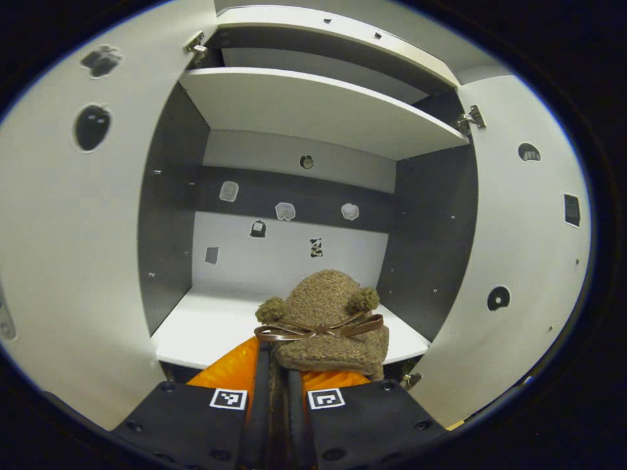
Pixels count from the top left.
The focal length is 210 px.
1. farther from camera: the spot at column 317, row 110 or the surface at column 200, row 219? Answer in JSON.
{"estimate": "surface at column 200, row 219"}
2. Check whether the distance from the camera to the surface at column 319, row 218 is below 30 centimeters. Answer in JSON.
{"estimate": false}
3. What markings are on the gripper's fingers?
Each side has a square black-and-white marker tag.
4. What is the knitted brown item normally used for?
It looks like a hat, which is worn to keep the head warm.
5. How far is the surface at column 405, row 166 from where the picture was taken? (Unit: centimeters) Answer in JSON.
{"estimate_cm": 51.0}
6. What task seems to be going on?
A gripper seems to be putting a brown knitted hat into an open cabinet or taking it out.
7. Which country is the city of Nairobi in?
Nairobi is in Kenya.
